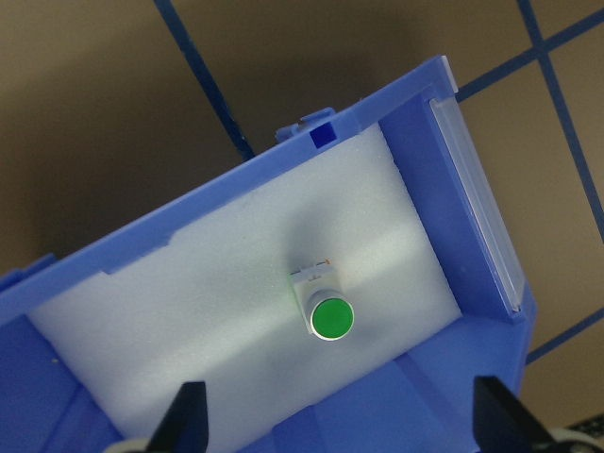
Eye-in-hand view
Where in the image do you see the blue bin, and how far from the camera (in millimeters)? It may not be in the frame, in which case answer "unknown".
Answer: (444, 180), 285 millimeters
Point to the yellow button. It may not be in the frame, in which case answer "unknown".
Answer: unknown
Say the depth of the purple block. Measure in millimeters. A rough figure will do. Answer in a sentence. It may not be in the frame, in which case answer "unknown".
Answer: unknown
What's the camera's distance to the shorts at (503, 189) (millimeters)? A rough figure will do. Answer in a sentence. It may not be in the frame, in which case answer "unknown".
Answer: unknown
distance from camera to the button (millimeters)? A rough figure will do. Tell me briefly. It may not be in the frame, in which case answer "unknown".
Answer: Close to 303 millimeters.
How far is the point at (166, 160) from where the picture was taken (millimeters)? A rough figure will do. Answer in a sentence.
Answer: That's 318 millimeters.
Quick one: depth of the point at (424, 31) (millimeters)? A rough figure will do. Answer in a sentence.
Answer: It's roughly 327 millimeters from the lens.
